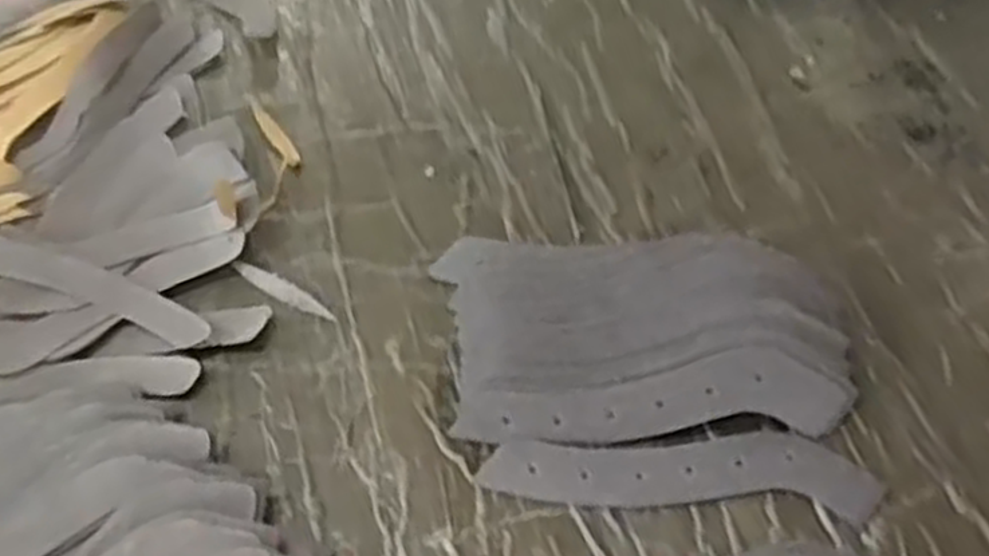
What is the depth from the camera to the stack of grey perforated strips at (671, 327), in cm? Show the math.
Opposite edges: (456, 351), (849, 340)
Actual span across the view ≈ 18.2 cm
Span in pixels = √((849 − 456)² + (351 − 340)²) = 393 px
Focal length ≈ 1070 px
Distance = focal length × actual span ÷ span in pixels = 1070 × 18.2 ÷ 393 = 49.6 cm
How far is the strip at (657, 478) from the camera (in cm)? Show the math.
Opposite edges: (487, 458), (884, 486)
Actual span across the view ≈ 17.4 cm
Span in pixels = √((884 − 487)² + (486 − 458)²) = 398 px
Distance = focal length × actual span ÷ span in pixels = 1070 × 17.4 ÷ 398 = 46.8 cm
